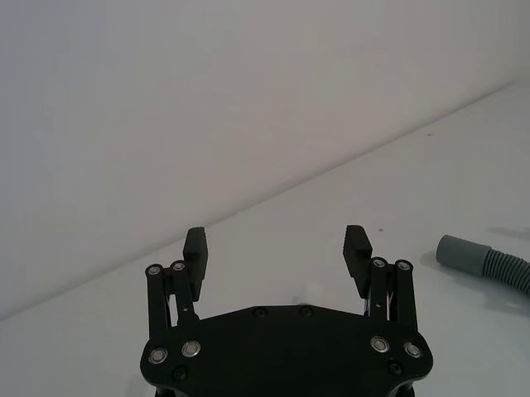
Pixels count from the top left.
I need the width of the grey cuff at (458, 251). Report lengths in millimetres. I'd put it at 25 mm.
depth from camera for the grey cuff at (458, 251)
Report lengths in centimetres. It's about 28 cm away.
